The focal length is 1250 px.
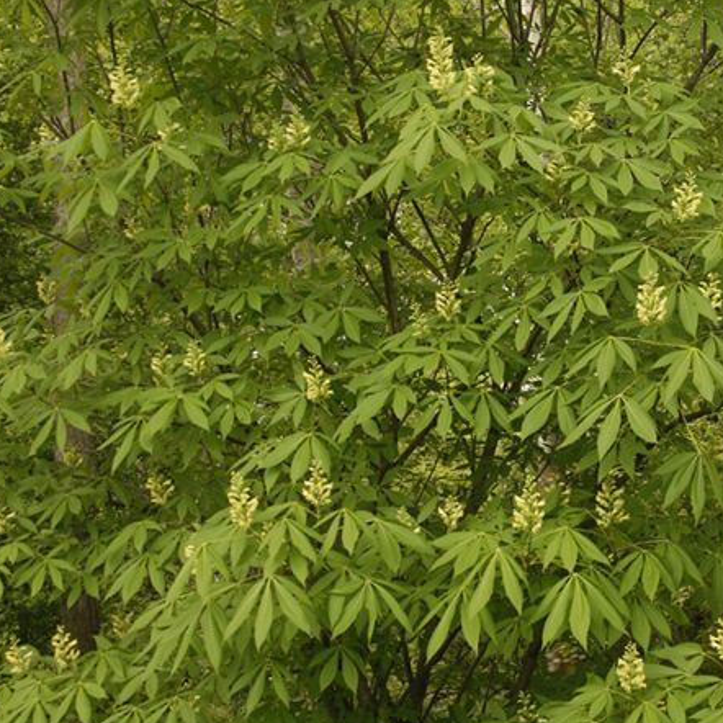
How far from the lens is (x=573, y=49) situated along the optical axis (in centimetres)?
424

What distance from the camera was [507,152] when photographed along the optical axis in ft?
10.1

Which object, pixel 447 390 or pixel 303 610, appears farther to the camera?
pixel 447 390

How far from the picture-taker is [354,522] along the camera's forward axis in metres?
3.13

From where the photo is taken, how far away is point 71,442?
177 inches

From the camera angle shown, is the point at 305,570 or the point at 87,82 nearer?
the point at 305,570

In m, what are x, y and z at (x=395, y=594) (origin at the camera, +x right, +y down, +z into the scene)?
(0.09, 0.63, 3.39)

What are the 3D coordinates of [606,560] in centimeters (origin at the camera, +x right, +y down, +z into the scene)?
(62, 50, 314)

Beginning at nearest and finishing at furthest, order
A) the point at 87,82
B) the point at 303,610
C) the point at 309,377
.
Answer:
the point at 303,610 → the point at 309,377 → the point at 87,82

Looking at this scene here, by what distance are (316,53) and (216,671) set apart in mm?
1999

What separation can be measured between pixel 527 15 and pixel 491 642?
210 centimetres

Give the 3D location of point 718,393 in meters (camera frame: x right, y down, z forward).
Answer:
(1.02, 0.09, 3.50)

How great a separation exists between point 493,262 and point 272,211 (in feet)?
2.26

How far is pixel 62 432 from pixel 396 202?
1.26 m

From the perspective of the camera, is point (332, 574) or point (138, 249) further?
point (138, 249)

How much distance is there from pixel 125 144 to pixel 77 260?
1.36 ft

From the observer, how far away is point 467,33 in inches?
164

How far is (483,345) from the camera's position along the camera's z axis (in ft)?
11.2

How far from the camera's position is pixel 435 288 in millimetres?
4226

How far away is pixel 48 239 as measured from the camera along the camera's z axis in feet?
13.2

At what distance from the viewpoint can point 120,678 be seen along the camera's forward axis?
354cm

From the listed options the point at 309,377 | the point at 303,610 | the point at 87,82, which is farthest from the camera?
the point at 87,82

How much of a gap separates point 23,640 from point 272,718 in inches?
112
